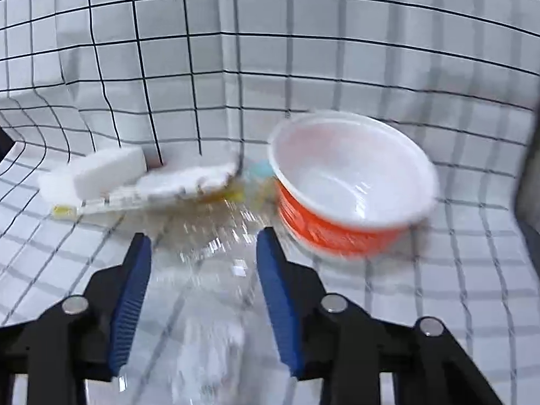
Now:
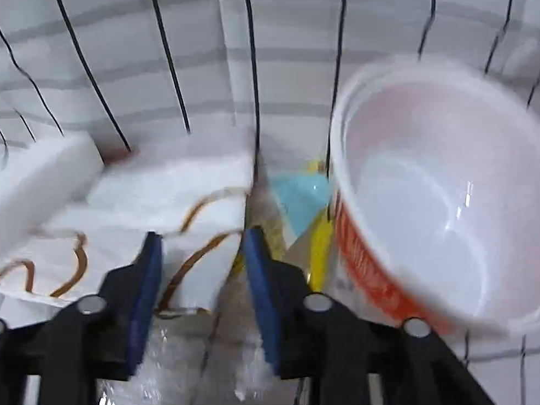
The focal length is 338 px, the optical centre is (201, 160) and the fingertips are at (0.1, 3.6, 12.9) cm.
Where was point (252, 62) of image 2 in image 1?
[240, 115]
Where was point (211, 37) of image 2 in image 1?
[219, 99]
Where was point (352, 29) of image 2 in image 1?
[295, 95]
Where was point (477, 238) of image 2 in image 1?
[378, 217]
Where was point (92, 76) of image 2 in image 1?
[151, 112]
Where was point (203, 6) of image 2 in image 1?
[216, 81]
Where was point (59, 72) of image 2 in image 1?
[131, 107]
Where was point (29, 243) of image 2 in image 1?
[97, 204]
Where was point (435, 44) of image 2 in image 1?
[345, 104]
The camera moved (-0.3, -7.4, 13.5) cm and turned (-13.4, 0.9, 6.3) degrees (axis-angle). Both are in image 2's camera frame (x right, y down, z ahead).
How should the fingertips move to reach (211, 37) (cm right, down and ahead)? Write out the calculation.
Match in image 1: (219, 99)
Lens distortion: too large to triangulate
Depth by eye ≈ 17.1 cm
Right of the camera ≈ 0.5 cm
Down from the camera ≈ -6.5 cm
Offset = (right, down, depth) − fingertips = (0.5, -6.5, 17.1) − (0.1, 3.6, 12.9) = (0.4, -10.1, 4.2) cm
Between the fingers? no
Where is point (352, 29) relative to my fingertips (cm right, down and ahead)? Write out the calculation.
Match in image 1: (295, 95)
Lens distortion: too large to triangulate
Depth by eye ≈ 15.0 cm
Right of the camera ≈ 7.7 cm
Down from the camera ≈ -6.7 cm
Offset = (right, down, depth) − fingertips = (7.7, -6.7, 15.0) − (0.1, 3.6, 12.9) = (7.6, -10.3, 2.1) cm
Between the fingers? no
